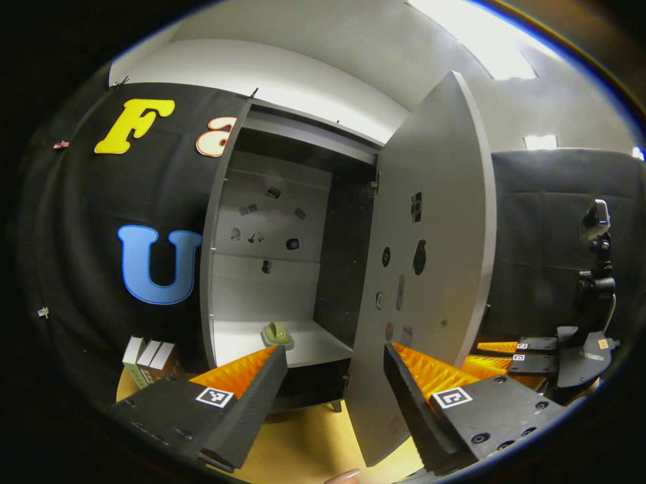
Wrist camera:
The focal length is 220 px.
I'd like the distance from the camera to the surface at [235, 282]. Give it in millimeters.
It's 636 mm away.

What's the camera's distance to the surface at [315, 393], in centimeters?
That's 48.8 cm.

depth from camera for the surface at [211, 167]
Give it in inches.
I'd estimate 26.7 in.

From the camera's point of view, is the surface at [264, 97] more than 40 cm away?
yes

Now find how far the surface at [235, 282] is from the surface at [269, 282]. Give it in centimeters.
11.2 cm

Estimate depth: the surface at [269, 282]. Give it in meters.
0.682 m, roughly.

